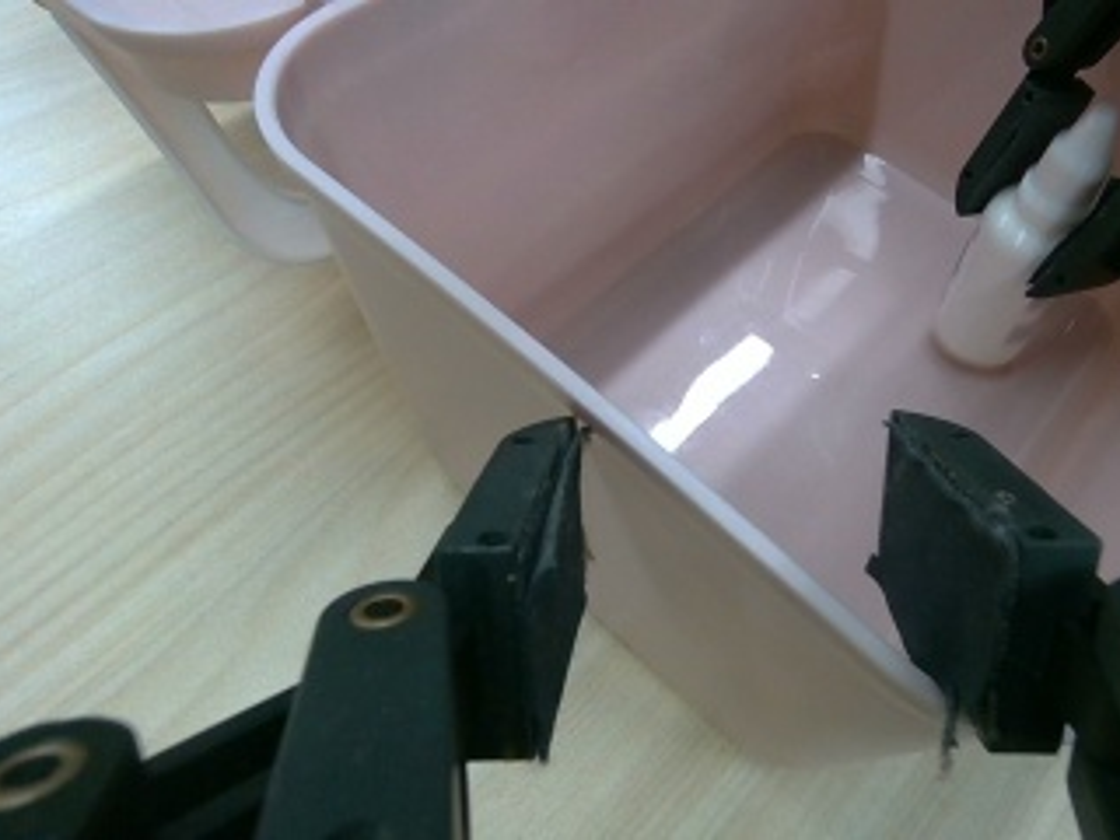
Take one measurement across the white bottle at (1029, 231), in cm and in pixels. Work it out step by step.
Actual size ≈ 2.1 cm
Endpoints: (985, 210), (1054, 244)
Apparent size = √((1054 − 985)² + (244 − 210)²) = 77 px
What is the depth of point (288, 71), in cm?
10.7
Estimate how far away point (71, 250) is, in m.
0.252
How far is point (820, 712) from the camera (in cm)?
10.4
